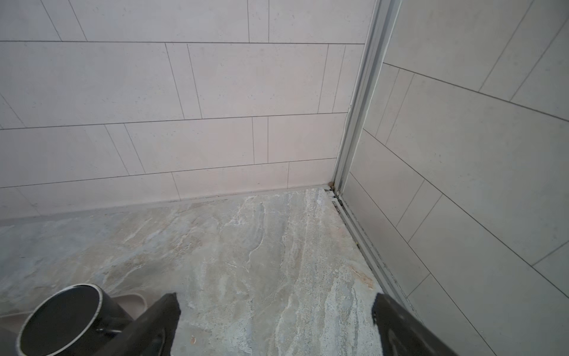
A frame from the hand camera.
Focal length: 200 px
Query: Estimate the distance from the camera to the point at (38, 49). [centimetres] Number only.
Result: 33.2
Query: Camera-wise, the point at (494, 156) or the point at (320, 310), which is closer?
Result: point at (494, 156)
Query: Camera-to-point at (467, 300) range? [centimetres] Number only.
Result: 29.6
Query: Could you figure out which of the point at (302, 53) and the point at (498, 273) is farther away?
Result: point at (302, 53)
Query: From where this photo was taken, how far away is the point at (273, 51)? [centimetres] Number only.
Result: 39.8
